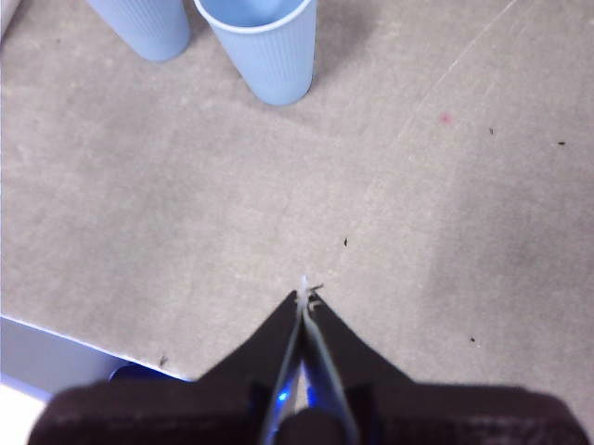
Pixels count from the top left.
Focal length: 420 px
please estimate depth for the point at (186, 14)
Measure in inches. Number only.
15.9
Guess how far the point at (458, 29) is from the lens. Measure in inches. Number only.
14.4
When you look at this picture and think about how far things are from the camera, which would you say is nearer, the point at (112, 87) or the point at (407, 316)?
point at (407, 316)
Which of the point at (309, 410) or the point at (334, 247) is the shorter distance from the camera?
point at (309, 410)
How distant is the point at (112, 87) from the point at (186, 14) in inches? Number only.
3.9
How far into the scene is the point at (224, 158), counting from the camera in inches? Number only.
14.1
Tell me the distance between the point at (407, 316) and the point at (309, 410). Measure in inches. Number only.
10.0
